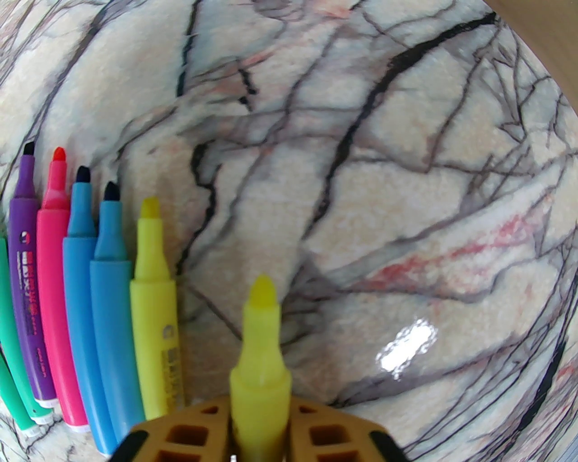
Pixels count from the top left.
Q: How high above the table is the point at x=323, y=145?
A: 0.0 in
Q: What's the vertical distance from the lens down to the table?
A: 3.6 in
